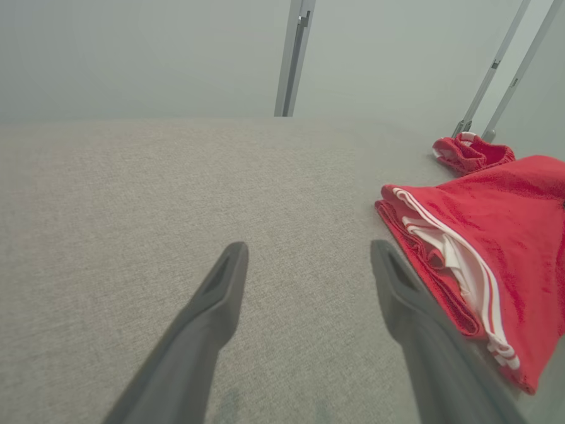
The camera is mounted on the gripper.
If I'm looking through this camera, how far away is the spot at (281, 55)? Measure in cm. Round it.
73 centimeters
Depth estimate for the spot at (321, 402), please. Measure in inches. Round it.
6 inches
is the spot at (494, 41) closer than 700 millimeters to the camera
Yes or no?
no
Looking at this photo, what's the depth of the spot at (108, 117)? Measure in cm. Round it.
62 centimeters
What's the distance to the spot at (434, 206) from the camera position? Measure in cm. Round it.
26 centimeters
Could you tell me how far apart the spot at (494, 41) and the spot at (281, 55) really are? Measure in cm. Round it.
98 centimeters
